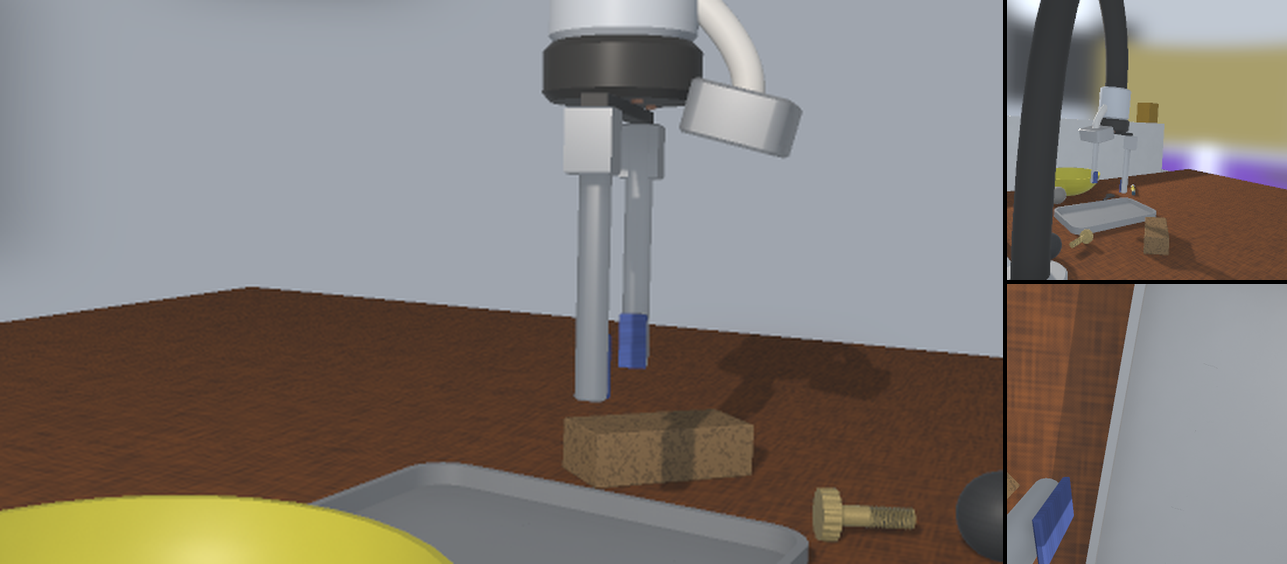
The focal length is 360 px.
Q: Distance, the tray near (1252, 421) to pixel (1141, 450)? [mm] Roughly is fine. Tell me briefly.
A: distance from the tray near (1252, 421) to pixel (1141, 450) is roughly 57 millimeters
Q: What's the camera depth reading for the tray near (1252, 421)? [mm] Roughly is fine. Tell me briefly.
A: Seen from the camera, the tray near (1252, 421) lies at a depth of 177 millimeters.
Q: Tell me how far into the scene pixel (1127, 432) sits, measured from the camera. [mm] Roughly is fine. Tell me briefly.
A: The camera is separated from pixel (1127, 432) by 180 millimeters.
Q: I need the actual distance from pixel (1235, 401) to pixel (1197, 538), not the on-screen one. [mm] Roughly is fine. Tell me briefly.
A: As the crow flies, pixel (1235, 401) to pixel (1197, 538) is 76 millimeters.
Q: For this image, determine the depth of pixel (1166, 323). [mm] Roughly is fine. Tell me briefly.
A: From the viewpoint of this photo, pixel (1166, 323) is 168 millimeters away.
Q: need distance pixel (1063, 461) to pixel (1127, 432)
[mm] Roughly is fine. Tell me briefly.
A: Taking depth into account, pixel (1063, 461) and pixel (1127, 432) are 37 millimeters apart.
